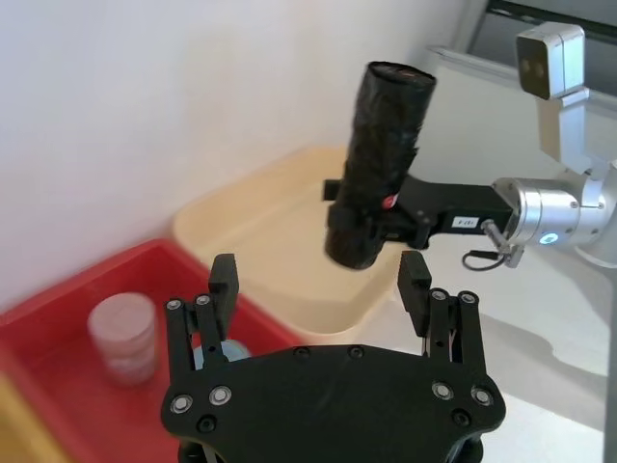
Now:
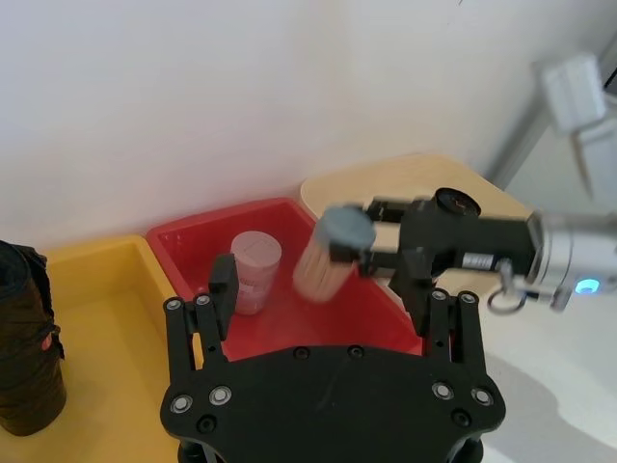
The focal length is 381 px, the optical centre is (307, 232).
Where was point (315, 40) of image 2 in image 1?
[134, 67]
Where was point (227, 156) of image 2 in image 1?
[61, 219]
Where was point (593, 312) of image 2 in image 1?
[488, 269]
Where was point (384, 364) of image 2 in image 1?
on the gripper
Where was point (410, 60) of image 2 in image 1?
[259, 65]
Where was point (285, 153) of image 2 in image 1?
[141, 194]
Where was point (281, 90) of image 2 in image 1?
[109, 130]
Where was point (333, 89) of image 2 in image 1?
[176, 114]
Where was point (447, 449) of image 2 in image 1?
on the gripper
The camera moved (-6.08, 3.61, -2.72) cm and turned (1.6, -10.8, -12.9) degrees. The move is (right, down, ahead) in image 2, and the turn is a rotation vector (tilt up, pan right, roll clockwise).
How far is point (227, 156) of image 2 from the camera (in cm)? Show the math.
Match in image 1: (61, 219)
Lens distortion: small
With the camera's turn undone = (61, 219) rotated by (-1.6, 10.8, 12.9) degrees = (159, 188)
Disparity in x = 159 - 227 = -68 px
Pixels from centre = 159 - 307 = -148 px
Depth = (focal length * move right - pixels from centre * move ahead) / disparity = (381 * (-6.08) - (-148) * (-2.72)) / (-68) = (-2316.48 - 402.56) / (-68) = -2719.04 / (-68) = 40.0 cm
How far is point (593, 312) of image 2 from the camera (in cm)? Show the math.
Match in image 1: (488, 269)
Lens distortion: small
With the camera's turn undone = (488, 269) rotated by (-1.6, 10.8, 12.9) degrees = (570, 338)
Disparity in y = 338 - 312 = 26 px
Pixels from centre = 338 - 232 = 106 px
Depth = (focal length * move down - pixels from centre * move ahead) / disparity = (381 * 3.61 - 106 * (-2.72)) / 26 = (1375.41 - (-288.32)) / 26 = 1663.73 / 26 = 64.0 cm
